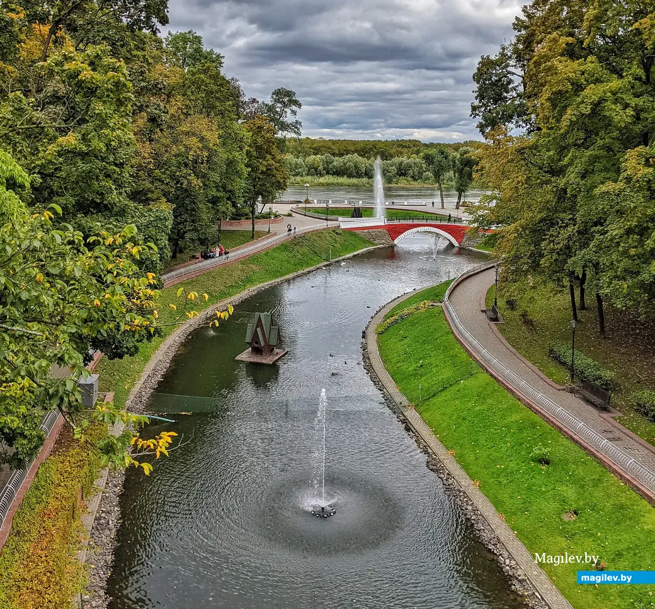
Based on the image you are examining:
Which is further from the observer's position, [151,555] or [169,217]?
[169,217]

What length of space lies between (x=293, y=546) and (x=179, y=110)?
36.3 meters

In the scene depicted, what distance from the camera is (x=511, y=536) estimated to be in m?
20.0

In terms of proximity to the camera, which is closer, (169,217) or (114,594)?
(114,594)

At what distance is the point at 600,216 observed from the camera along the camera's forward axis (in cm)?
2530

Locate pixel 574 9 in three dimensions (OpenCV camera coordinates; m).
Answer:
(13.23, -15.78, 30.53)

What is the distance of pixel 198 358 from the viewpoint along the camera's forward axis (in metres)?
36.8

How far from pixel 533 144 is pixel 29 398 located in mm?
28771

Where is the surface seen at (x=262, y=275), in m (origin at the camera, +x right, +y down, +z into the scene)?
(-6.59, -2.96, 58.19)

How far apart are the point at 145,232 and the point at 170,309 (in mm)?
13480

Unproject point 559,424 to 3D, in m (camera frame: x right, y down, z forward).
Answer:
(9.75, 5.05, 23.95)

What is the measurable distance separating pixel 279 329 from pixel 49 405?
26669 mm

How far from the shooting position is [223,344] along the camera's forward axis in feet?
129

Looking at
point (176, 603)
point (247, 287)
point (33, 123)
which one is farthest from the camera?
point (247, 287)

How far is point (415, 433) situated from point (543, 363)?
8497 mm

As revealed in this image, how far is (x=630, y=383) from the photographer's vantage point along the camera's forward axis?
88.1ft

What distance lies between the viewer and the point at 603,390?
82.9 ft

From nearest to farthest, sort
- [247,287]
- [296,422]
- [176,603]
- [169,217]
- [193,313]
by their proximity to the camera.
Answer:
[193,313], [176,603], [296,422], [169,217], [247,287]

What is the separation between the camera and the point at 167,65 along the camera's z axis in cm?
4338

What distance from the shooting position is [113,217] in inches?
1096

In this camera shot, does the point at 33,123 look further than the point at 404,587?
Yes

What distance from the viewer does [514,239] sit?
31.0 m

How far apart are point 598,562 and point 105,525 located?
16588mm
